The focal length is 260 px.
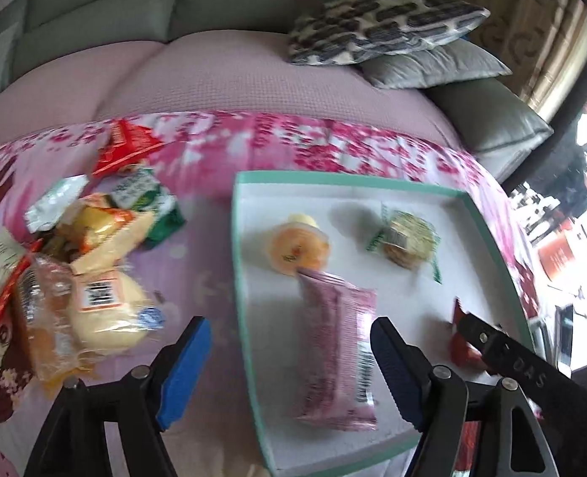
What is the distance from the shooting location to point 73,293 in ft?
0.329

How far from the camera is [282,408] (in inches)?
5.60

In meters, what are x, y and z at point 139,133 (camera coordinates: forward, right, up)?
(0.197, -0.143, 0.101)

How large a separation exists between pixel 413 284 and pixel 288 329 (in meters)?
0.124

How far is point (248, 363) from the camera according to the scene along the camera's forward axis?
13.0 centimetres

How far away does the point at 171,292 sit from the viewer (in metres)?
0.170

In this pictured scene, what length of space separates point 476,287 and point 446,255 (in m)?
0.054

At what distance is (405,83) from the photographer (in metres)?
0.440

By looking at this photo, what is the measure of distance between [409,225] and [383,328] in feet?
0.518

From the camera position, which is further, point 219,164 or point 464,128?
point 464,128

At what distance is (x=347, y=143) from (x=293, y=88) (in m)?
0.152

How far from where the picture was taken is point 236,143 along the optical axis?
27.0 centimetres

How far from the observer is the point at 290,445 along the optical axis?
0.128 metres

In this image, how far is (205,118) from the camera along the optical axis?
296 mm

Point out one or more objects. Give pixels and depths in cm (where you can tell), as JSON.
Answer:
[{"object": "patterned cushion", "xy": [382, 23]}, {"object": "pink floral cloth", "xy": [331, 145], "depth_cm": 30.3}, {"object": "orange jelly cup", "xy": [300, 250], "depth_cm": 18.2}, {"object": "pink wrapped bar", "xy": [338, 352], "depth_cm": 13.3}]

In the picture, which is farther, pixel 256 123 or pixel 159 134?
pixel 256 123

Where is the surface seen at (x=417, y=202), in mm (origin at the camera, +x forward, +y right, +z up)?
(279, 147, 44)

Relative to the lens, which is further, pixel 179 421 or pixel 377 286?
pixel 377 286
